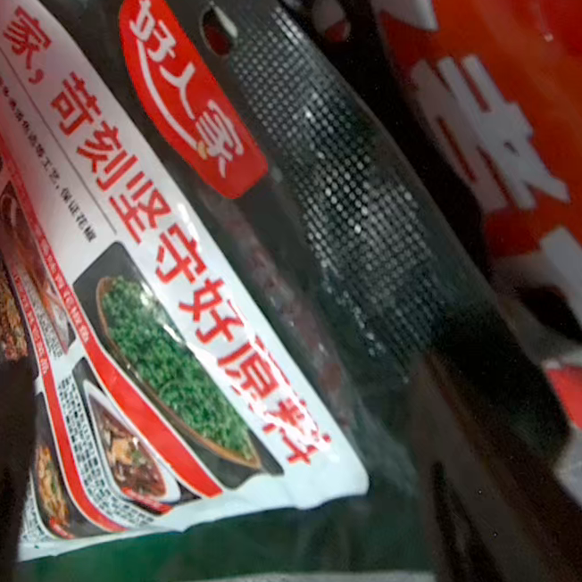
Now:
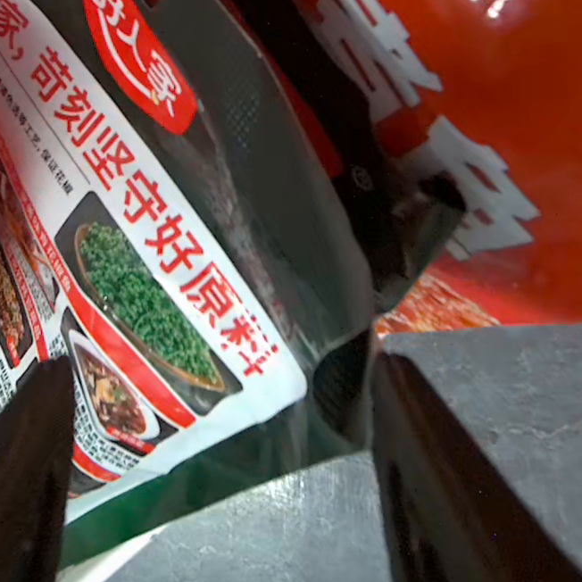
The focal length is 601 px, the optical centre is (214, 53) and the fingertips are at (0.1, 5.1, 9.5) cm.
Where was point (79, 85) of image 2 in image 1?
[109, 121]
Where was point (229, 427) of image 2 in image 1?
[261, 503]
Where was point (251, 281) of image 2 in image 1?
[302, 363]
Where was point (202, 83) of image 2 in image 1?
[271, 146]
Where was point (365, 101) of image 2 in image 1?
[468, 193]
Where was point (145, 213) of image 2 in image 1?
[181, 273]
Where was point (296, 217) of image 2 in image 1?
[366, 305]
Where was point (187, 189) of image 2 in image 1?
[230, 253]
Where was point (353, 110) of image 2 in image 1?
[451, 200]
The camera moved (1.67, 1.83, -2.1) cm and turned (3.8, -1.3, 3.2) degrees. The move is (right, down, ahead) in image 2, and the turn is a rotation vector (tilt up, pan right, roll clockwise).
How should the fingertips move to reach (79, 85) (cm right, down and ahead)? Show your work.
Same point in image 1: (109, 121)
Lens distortion: small
Corrected for the turn = (109, 121) rotated by (-3.8, 1.3, -3.2) degrees = (127, 167)
Parallax in y = 167 - 85 = 82 px
Pixels from centre = 167 - 53 = 114 px
Depth = (focal length * move down - pixels from centre * move ahead) / parallax = (601 * 1.83 - 114 * (-2.1)) / 82 = (1099.83 - (-239.4)) / 82 = 1339.23 / 82 = 16.3 cm
Right of the camera = (x - centre x) * depth / focal length = (79 - 214) * 16.3 / 601 = -3.7 cm
Down from the camera = (y - centre y) * depth / focal length = (85 - 53) * 16.3 / 601 = 0.9 cm
Offset = (right, down, depth) - fingertips = (-3.7, 0.9, 16.3) - (0.1, 5.1, 9.5) = (-3.8, -4.2, 6.8) cm
Between the fingers? no
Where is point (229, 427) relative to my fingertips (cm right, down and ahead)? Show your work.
Same point in image 1: (261, 503)
Lens distortion: small
Corrected for the turn = (261, 503) rotated by (-3.8, 1.3, -3.2) degrees = (305, 566)
Parallax in y = 566 - 427 = 139 px
Pixels from centre = 566 - 53 = 513 px
Depth = (focal length * move down - pixels from centre * move ahead) / parallax = (601 * 1.83 - 513 * (-2.1)) / 139 = (1099.83 - (-1077.3)) / 139 = 2177.13 / 139 = 15.7 cm
Right of the camera ≈ 0.4 cm
Down from the camera ≈ 9.1 cm
Offset = (right, down, depth) - fingertips = (0.4, 9.1, 15.7) - (0.1, 5.1, 9.5) = (0.3, 4.0, 6.2) cm
Between the fingers? no
